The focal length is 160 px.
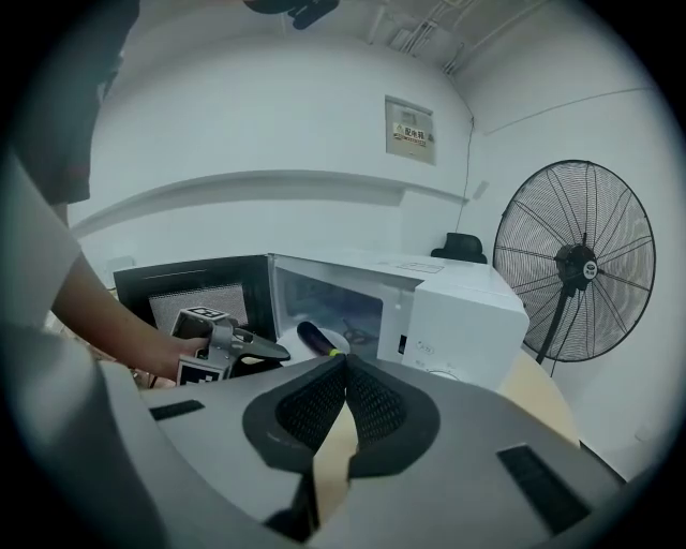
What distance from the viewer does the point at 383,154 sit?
0.99 meters

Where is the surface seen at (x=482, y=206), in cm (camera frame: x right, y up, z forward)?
(121.9, 60.1, 111.3)

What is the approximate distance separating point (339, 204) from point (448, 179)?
0.97 m

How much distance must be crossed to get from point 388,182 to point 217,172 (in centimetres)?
120.2

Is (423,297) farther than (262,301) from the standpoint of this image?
No

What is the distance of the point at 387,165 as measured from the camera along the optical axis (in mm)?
1010

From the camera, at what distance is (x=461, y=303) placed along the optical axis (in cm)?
9.3

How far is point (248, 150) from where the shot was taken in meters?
0.80

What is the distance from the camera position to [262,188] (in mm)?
1002

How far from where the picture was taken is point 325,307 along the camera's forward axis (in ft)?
1.72

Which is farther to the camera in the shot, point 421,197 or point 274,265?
point 421,197

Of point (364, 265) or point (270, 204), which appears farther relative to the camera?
point (270, 204)

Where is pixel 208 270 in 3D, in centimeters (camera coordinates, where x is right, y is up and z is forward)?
(-27.7, 0.7, 27.3)

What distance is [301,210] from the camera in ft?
3.62

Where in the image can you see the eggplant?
(318, 339)

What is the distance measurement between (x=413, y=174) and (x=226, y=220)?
1.43 meters

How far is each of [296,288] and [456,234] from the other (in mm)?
1346

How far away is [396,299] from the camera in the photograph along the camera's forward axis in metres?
0.16
